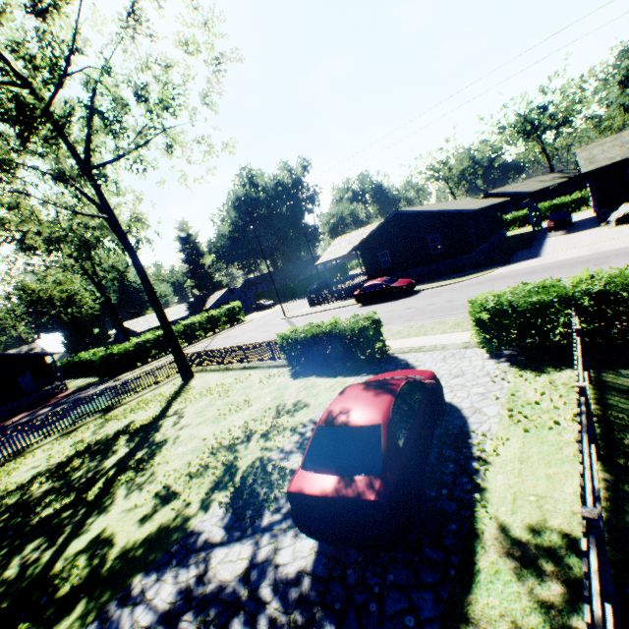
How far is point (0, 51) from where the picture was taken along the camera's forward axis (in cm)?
1273

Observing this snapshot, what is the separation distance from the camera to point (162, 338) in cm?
3859

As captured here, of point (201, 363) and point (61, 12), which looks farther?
point (201, 363)

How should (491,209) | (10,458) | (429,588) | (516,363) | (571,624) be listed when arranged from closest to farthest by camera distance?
(571,624), (429,588), (516,363), (10,458), (491,209)

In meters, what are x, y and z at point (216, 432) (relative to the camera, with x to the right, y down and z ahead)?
(-3.36, 4.07, 10.80)

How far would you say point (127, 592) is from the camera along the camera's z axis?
5.46 metres

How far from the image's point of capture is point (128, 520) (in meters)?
7.54

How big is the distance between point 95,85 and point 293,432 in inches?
693

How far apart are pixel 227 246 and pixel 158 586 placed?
7592 centimetres

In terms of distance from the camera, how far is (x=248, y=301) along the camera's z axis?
201 ft

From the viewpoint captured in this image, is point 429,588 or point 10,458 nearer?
point 429,588

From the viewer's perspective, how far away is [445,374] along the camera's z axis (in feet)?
30.7

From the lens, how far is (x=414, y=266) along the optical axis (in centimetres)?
2981

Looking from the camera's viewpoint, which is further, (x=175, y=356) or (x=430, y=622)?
(x=175, y=356)

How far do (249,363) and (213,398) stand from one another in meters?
4.48

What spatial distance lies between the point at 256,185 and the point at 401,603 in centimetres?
8342

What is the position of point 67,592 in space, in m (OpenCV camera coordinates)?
(-4.67, 5.24, 5.94)

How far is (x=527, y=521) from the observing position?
172 inches

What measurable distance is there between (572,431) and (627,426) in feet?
2.61

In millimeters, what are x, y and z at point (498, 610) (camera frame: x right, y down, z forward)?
(2061, 3314, 3518)

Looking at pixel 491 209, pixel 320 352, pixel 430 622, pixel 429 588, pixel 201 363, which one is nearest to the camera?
pixel 430 622

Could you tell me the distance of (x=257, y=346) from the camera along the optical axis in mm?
17969

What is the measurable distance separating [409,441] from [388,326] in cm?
1204
